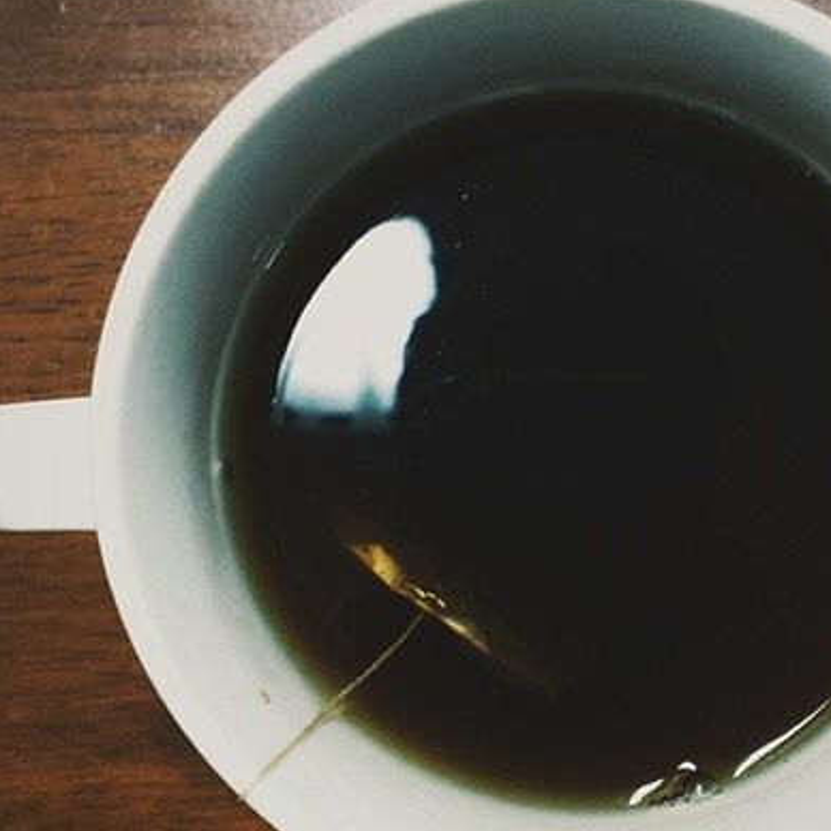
[request] Distance from camera: which is greater, the dark brown beverage or the mug handle?
[reply] the dark brown beverage
[request] From the camera, how far is the white ceramic mug, in millimetres?
[reply] 238 mm
